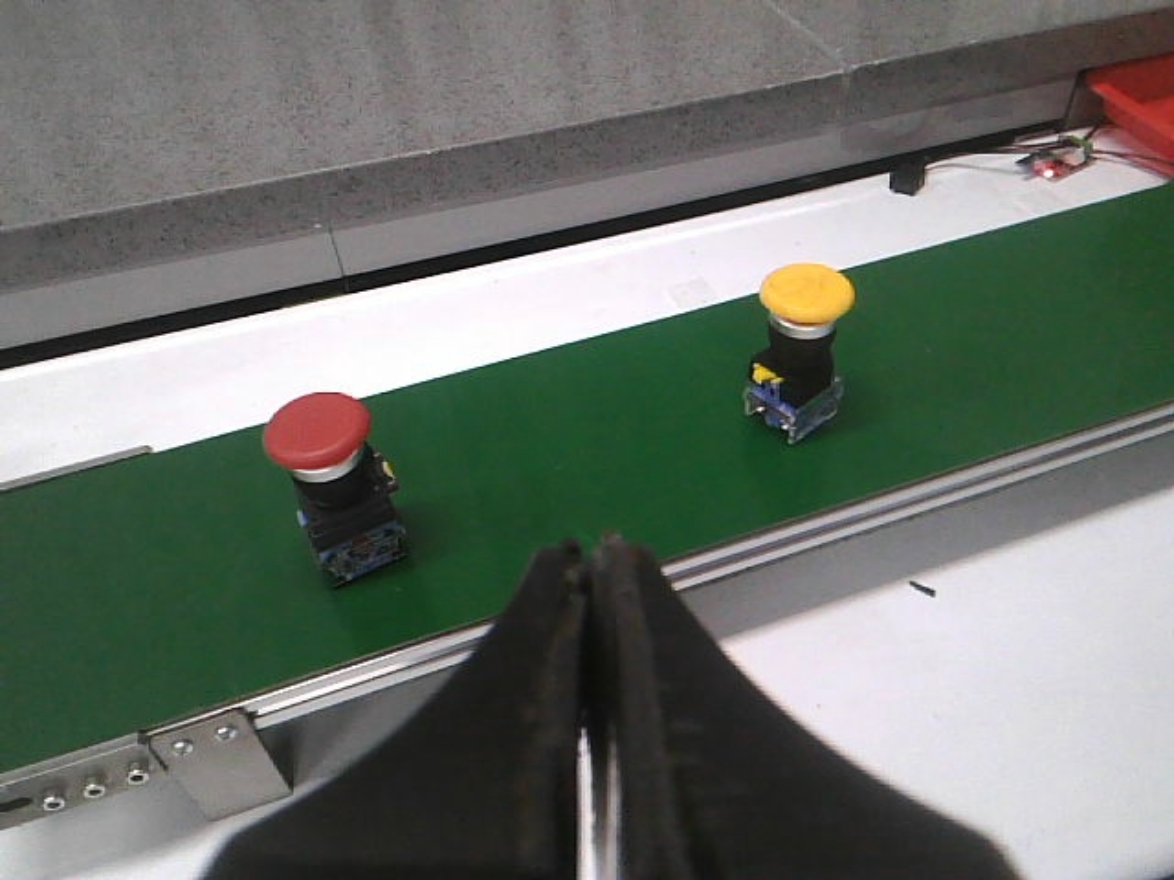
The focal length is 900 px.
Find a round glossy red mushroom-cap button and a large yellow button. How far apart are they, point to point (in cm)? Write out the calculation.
Round glossy red mushroom-cap button: at (316, 431), depth ≈ 32.5 cm
Large yellow button: at (800, 292), depth ≈ 36.9 cm
Offset in the image plane ≈ 19.3 cm
Depth offset = 36.9 − 32.5 = 4.4 cm
Straight-line distance = √(offset in the image plane² + depth offset²) = √(19.3² + 4.4²) = 19.8 cm
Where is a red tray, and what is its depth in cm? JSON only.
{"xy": [1134, 90], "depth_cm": 71.8}
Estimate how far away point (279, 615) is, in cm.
35.6
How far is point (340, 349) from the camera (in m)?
0.586
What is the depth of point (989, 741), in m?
0.370
